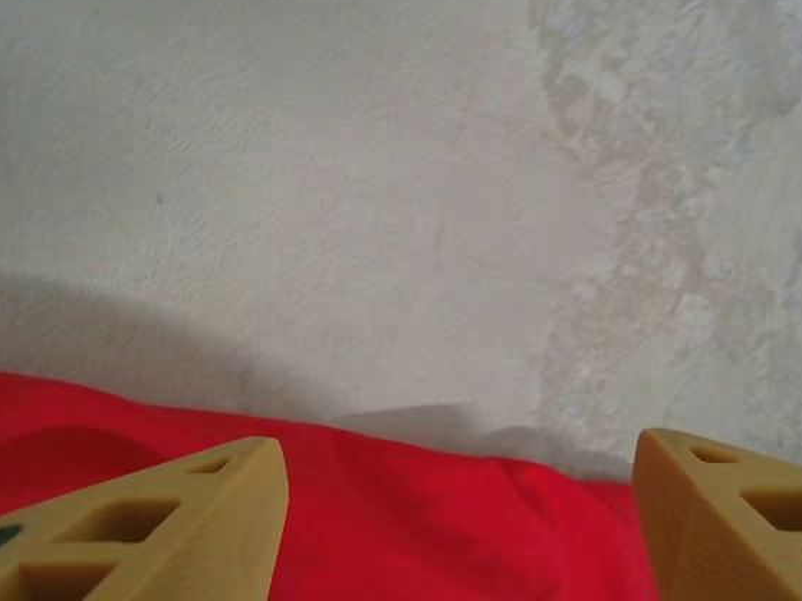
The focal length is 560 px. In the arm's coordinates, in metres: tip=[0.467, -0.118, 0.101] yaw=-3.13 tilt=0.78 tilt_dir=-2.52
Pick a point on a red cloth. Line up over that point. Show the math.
Red cloth: at (390, 521)
Going straight down, the gripper lands at: (268, 361)
Offset right in the picture ≈ 0.031 m
Offset up in the picture ≈ -0.050 m
Picture right, in the arm's axes = (cos(yaw), sin(yaw)) = (cos(-3.13), sin(-3.13)) = (-1.000, -0.012)
Picture up, in the arm's axes = (-sin(yaw), cos(yaw)) = (0.012, -1.000)
Move = offset right × picture right + offset up × picture up = 0.031 × (-1.000, -0.012) + (-0.050) × (0.012, -1.000) = (-0.032, 0.050) m
Goal = tip + move = (0.467, -0.118) + (-0.032, 0.050) = (0.435, -0.068) m
Length of the move = √((-0.032)² + 0.050²) = 0.059 m
Lined up before the move (within 0.02 m)? 0.059 ≥ 0.02, so no
